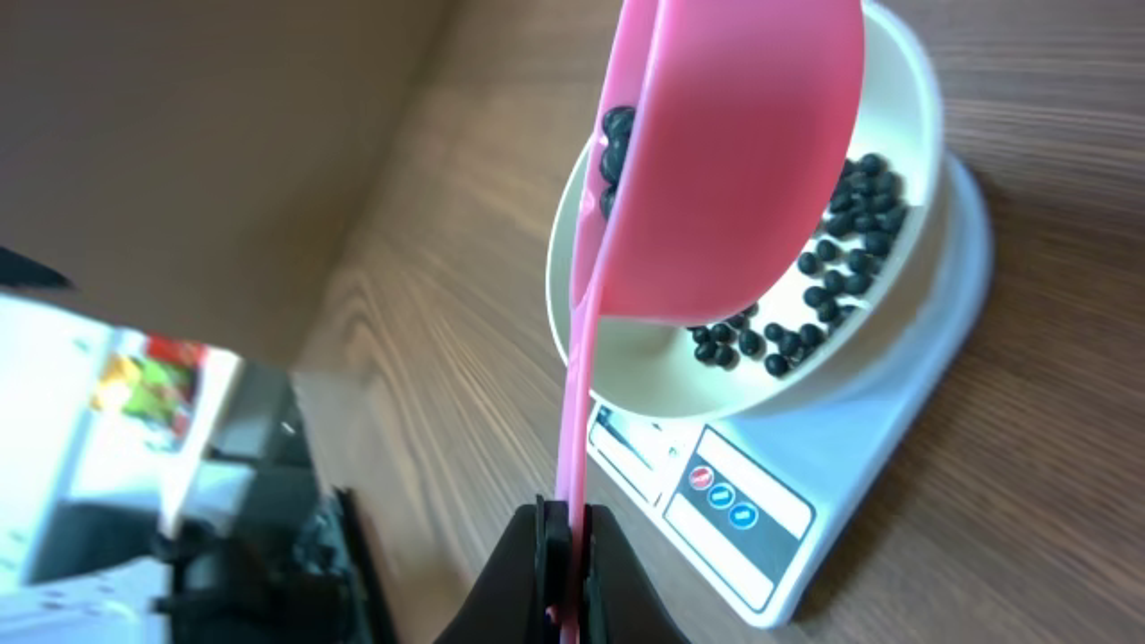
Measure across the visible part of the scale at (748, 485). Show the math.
Actual size ≈ 17.0 cm
Edge pixels: (665, 533), (979, 309)
Size in the image = sqrt((979 - 665)^2 + (533 - 309)^2) = 386 px
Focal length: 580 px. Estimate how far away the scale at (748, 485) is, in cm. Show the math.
Depth = focal length * actual size / size in the image = 580 * 17.0 / 386 = 25.5 cm
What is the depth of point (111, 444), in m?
2.255
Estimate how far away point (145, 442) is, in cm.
217.0
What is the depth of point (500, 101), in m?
0.628
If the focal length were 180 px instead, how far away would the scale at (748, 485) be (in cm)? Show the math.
Depth = focal length * actual size / size in the image = 180 * 17.0 / 386 = 7.9 cm
